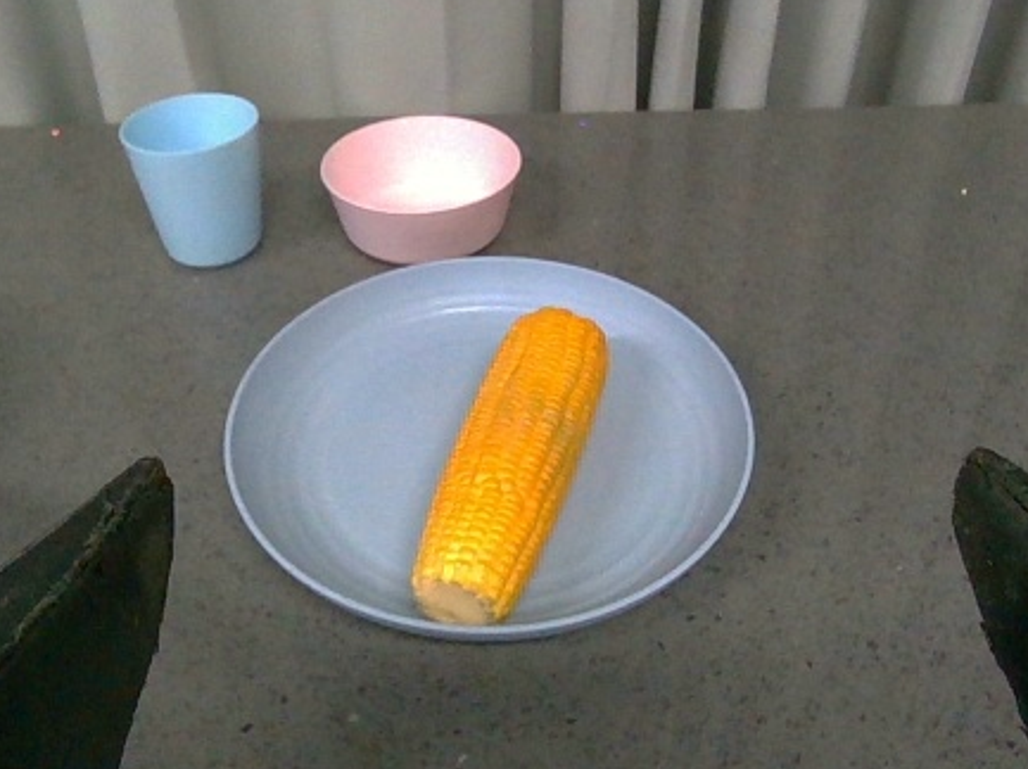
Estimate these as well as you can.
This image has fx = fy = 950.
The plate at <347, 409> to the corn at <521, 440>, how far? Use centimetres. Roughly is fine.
11 centimetres.

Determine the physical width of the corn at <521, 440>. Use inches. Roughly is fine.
2 inches.

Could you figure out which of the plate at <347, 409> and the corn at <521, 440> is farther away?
The plate.

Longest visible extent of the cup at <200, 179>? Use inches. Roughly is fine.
4 inches.

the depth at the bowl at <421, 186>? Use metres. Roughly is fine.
0.60 metres.

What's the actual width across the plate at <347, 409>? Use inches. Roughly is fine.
8 inches.

